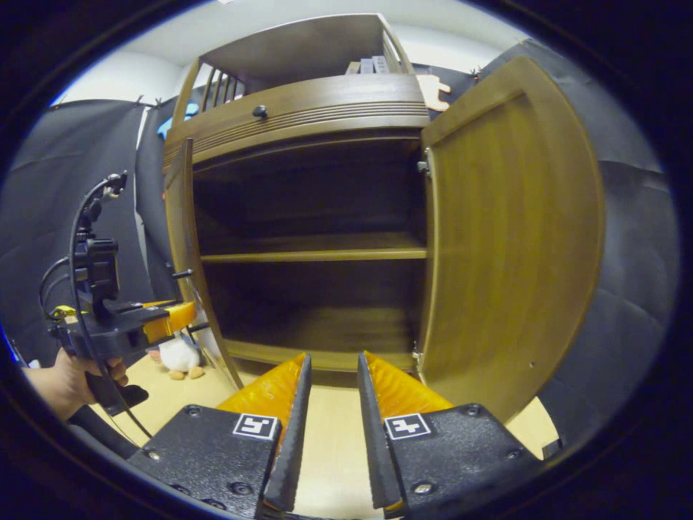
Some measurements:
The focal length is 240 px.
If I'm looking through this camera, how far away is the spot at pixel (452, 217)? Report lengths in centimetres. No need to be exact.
26 cm.

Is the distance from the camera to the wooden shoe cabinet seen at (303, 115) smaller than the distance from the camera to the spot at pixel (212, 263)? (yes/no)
Yes.

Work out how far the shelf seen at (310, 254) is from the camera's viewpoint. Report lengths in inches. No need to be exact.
15 in.

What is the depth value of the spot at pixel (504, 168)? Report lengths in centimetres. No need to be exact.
14 cm.

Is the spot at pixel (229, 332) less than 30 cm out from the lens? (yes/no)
No.

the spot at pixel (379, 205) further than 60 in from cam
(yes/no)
No.

